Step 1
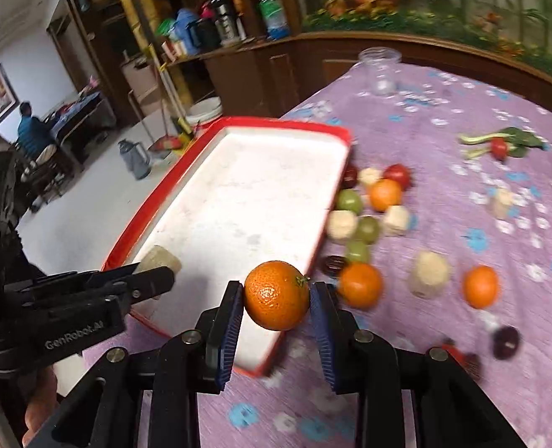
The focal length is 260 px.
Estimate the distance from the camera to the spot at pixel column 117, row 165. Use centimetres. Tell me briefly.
Maybe 230.8 centimetres.

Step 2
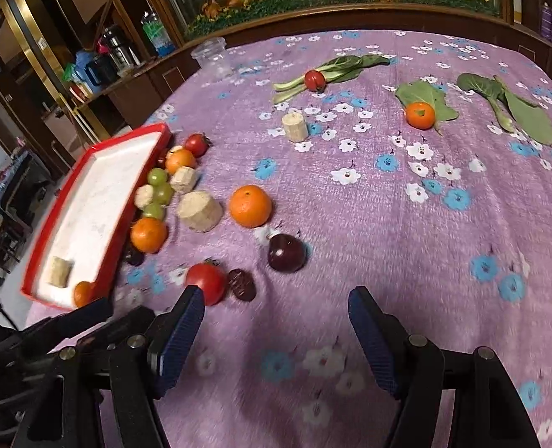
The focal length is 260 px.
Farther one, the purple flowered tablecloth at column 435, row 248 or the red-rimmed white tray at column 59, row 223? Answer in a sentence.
I think the red-rimmed white tray.

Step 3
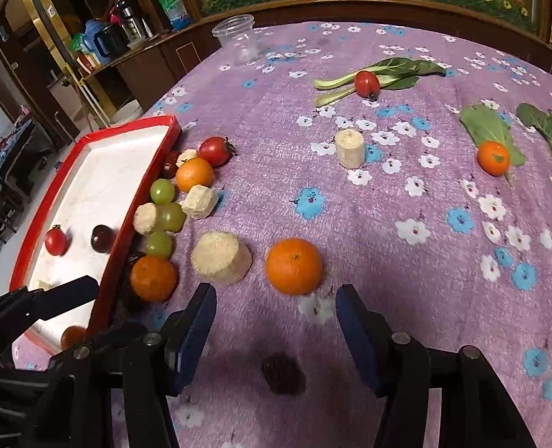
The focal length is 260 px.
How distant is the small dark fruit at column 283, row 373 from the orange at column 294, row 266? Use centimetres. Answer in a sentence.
I'd say 6.8 centimetres.

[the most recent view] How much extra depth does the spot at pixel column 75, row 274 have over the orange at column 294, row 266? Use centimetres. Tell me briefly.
Looks like 6.4 centimetres.

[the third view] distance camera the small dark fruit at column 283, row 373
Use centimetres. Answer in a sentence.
I'd say 13.9 centimetres.

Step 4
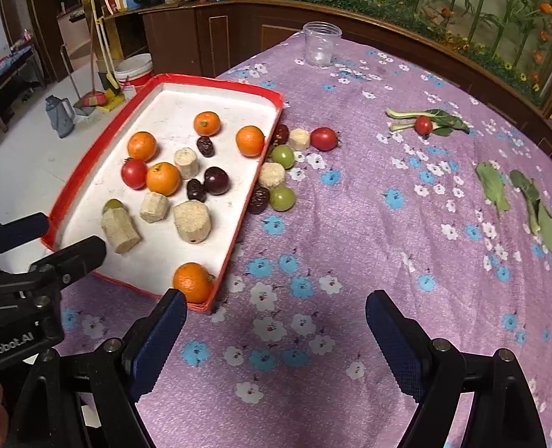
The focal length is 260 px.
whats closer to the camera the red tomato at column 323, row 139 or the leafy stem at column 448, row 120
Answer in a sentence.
That would be the red tomato.

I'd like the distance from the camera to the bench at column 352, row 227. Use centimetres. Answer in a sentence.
That's 25.7 centimetres.

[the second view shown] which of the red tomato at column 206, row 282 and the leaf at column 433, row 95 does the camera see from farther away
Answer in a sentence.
The leaf is the farther one.

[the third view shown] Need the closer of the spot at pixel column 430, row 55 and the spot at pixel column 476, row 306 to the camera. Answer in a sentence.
The spot at pixel column 476, row 306 is nearer the lens.

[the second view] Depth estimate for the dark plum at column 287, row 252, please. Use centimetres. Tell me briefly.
Roughly 17.9 centimetres from the viewpoint.

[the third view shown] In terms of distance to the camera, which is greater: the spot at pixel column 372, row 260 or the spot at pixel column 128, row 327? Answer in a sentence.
The spot at pixel column 372, row 260 is the more distant one.

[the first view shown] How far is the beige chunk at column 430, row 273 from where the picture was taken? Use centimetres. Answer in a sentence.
It's 17.1 centimetres away.

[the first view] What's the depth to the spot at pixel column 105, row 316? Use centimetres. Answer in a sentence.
I'd say 9.3 centimetres.

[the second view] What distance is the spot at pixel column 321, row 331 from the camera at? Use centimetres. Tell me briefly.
Somewhere near 15.7 centimetres.

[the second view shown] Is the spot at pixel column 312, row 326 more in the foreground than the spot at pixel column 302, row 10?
yes

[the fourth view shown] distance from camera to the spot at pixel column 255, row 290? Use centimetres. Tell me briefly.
21.8 centimetres, roughly.

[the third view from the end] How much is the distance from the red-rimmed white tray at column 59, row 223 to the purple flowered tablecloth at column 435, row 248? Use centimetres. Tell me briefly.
50.5 centimetres

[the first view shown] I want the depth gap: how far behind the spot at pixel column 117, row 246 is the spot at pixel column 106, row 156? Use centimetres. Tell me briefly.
Looks like 234.0 centimetres.

